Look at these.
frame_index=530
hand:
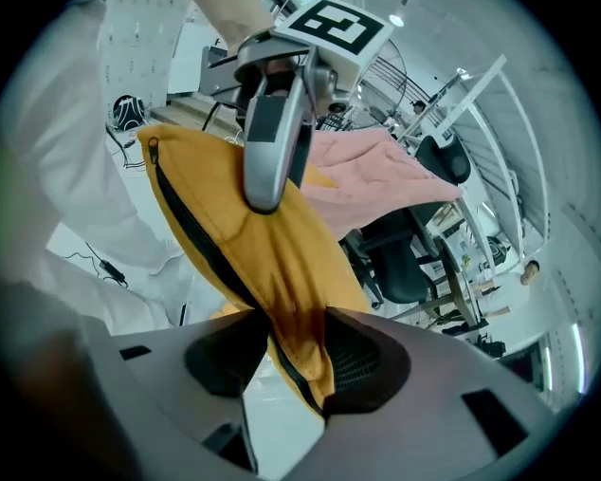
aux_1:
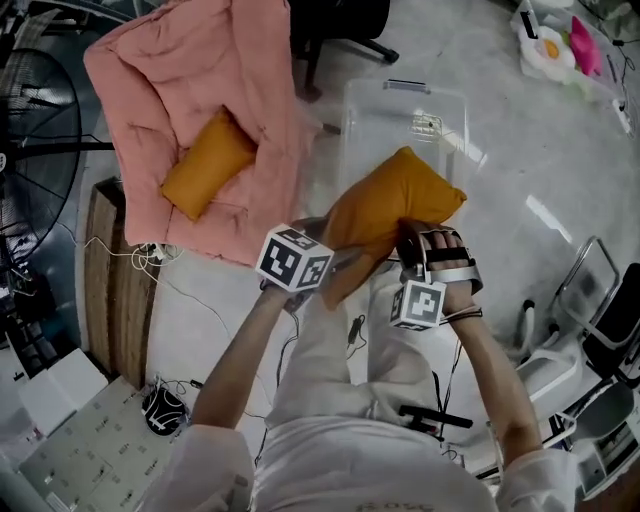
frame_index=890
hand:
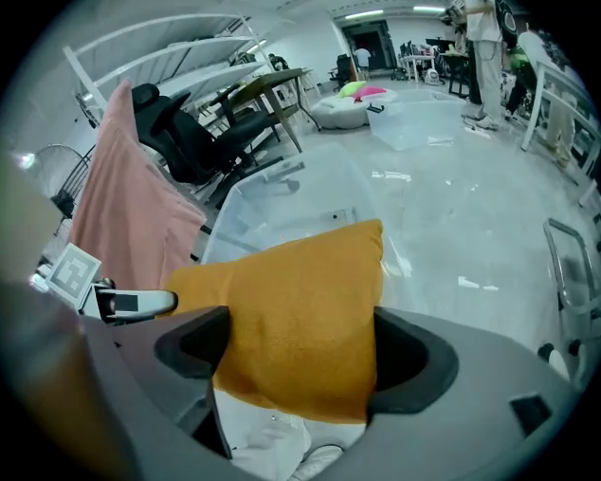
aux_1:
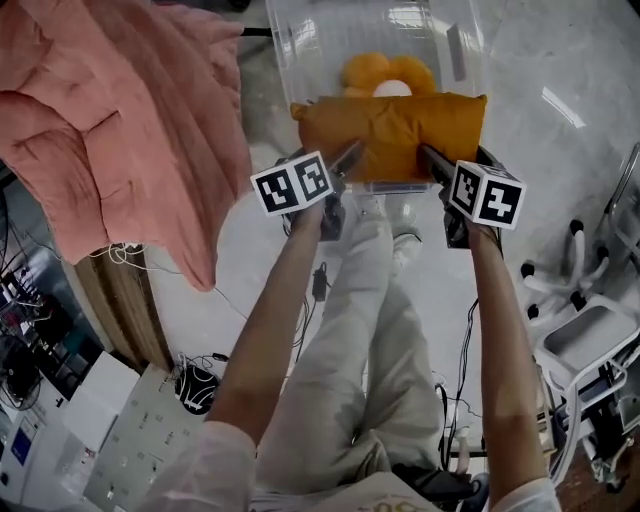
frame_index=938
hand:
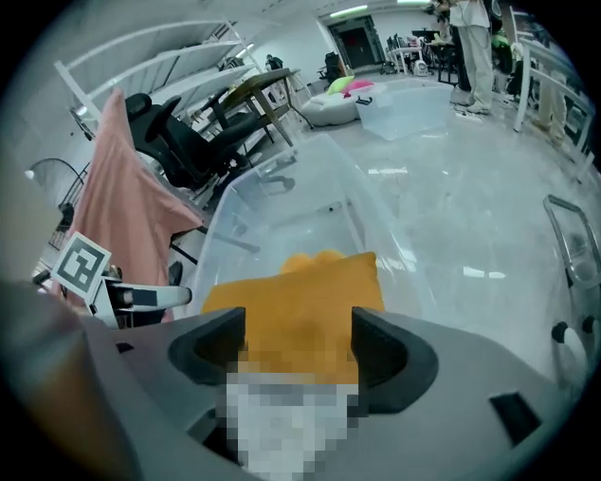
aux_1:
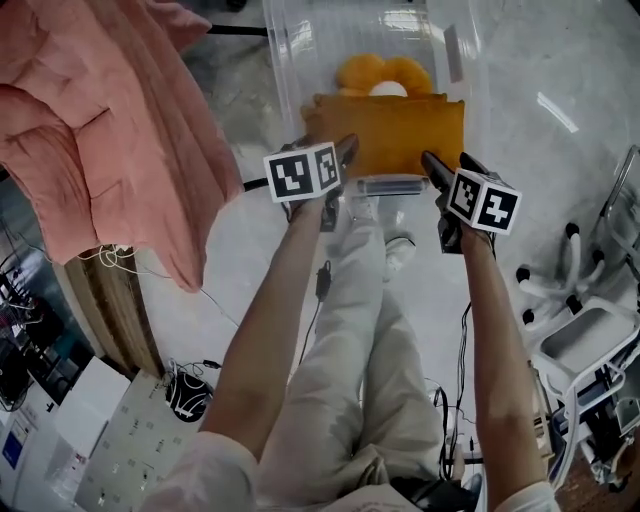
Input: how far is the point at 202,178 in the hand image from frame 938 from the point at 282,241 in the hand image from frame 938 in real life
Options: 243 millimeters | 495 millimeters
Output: 495 millimeters
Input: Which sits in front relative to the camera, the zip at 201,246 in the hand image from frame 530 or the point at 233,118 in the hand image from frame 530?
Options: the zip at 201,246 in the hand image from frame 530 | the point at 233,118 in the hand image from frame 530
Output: the zip at 201,246 in the hand image from frame 530
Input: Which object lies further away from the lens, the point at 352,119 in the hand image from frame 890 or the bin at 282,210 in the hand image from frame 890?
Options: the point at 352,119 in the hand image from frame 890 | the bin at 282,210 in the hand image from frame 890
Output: the point at 352,119 in the hand image from frame 890
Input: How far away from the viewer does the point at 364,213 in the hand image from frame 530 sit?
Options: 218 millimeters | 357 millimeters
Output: 357 millimeters
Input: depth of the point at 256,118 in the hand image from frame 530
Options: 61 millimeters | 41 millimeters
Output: 61 millimeters
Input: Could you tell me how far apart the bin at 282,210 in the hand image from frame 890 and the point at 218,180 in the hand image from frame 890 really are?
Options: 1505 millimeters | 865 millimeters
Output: 865 millimeters
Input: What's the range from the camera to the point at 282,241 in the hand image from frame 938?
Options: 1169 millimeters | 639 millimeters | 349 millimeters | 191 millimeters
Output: 639 millimeters
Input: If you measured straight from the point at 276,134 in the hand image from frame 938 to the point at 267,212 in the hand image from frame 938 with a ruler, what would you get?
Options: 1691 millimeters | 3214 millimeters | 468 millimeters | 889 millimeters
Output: 1691 millimeters
